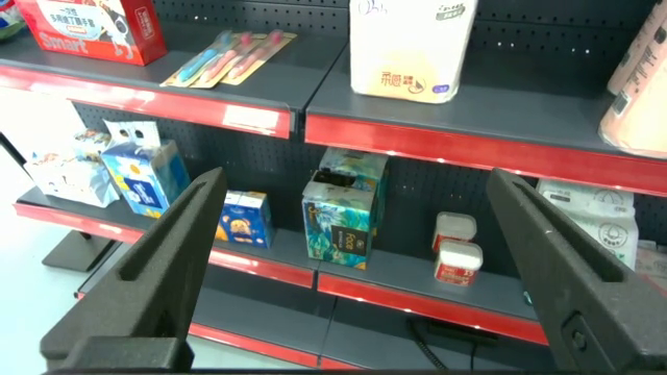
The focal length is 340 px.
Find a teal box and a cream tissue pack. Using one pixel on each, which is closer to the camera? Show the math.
Teal box: at (147, 168), depth ≈ 71.0 cm
Cream tissue pack: at (409, 34), depth ≈ 44.1 cm
Compare the depths: 44.1 < 71.0
Answer: cream tissue pack
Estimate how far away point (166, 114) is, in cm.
53.3
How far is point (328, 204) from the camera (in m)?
0.634
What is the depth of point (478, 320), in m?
0.693
